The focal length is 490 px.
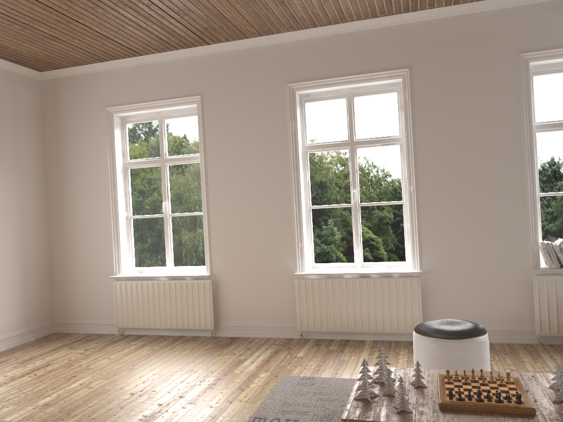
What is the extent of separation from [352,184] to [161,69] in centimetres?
245

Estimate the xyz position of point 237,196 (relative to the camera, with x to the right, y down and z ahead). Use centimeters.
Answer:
(-47, -15, 515)

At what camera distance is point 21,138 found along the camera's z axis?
5.51 m

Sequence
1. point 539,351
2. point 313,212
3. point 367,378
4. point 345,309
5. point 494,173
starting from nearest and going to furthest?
point 367,378 < point 539,351 < point 494,173 < point 345,309 < point 313,212

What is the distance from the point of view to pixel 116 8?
4121 mm

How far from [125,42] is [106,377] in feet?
10.5

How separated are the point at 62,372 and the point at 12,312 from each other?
1474 millimetres

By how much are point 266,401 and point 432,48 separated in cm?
344

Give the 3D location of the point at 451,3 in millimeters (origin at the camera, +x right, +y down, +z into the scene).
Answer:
(1529, -1871, 4396)

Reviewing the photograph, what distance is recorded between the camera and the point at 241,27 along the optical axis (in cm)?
470

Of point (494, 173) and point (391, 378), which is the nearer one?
point (391, 378)

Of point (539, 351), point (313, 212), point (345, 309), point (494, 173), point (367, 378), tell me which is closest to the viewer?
point (367, 378)

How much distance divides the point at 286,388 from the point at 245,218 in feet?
6.62

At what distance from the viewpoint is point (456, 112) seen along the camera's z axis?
14.8 feet

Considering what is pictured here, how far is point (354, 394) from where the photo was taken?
2615 millimetres

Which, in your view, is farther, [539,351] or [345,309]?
[345,309]

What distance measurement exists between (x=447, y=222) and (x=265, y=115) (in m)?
2.10

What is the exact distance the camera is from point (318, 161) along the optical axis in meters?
5.11

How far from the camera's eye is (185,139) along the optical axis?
5538 mm

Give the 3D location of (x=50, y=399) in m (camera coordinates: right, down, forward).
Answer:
(-1.72, 1.40, 3.63)

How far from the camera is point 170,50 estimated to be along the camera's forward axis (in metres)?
5.24

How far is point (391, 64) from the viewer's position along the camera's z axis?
184 inches

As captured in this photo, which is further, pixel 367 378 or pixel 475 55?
pixel 475 55
